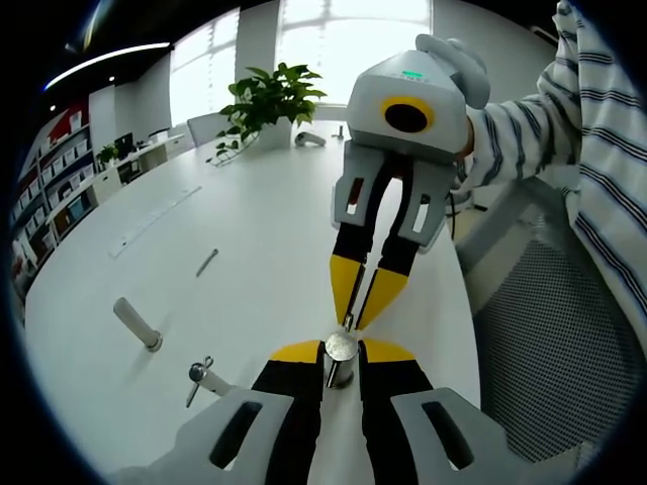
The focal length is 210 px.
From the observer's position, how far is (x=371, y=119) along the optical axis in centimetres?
10.3

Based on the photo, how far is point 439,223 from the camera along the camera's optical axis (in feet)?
0.426

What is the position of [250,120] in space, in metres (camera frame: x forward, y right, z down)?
(0.642, -0.324, -0.471)

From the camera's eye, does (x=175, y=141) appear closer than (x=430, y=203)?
No

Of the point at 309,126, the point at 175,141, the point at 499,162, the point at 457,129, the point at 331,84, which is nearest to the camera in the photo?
the point at 457,129

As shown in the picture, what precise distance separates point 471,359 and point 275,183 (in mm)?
483

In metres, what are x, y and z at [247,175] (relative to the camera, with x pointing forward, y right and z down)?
(0.512, -0.242, -0.194)

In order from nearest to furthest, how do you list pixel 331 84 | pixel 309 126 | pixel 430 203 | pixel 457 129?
1. pixel 457 129
2. pixel 430 203
3. pixel 309 126
4. pixel 331 84

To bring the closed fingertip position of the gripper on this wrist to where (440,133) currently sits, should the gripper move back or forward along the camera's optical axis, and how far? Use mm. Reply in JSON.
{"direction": "back", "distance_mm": 20}

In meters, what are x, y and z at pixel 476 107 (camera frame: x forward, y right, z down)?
(0.088, 0.084, -0.085)

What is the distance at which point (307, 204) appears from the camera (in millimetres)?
381

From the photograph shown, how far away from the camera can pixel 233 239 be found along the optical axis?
0.292 meters

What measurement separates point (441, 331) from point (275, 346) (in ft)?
0.537

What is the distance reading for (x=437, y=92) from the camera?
0.074 meters

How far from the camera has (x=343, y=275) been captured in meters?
0.140

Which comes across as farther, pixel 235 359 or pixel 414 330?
pixel 414 330

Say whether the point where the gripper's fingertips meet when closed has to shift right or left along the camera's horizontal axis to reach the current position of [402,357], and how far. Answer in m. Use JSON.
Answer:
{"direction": "right", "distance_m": 0.026}

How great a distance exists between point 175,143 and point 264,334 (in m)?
3.359

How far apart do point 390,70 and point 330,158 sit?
23.82 inches

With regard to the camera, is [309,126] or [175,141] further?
[175,141]

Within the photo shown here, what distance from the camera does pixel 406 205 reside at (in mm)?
136

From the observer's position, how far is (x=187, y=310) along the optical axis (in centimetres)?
18.9

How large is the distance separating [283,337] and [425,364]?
0.437 ft

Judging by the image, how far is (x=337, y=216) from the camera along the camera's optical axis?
0.473 ft

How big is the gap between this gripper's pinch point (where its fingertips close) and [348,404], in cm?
6.9

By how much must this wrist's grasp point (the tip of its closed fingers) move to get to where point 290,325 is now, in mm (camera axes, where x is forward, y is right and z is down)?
(77, -49, 16)
